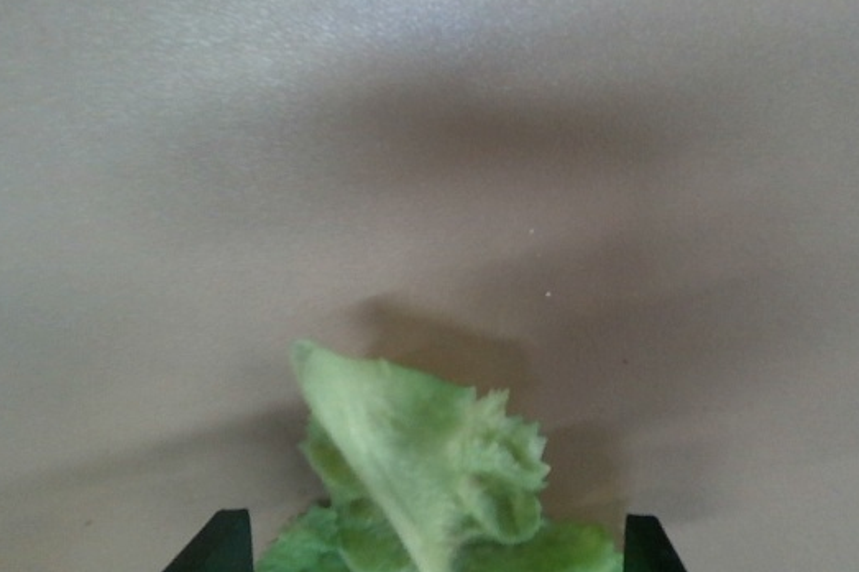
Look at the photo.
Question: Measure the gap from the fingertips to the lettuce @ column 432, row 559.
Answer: 0.8cm

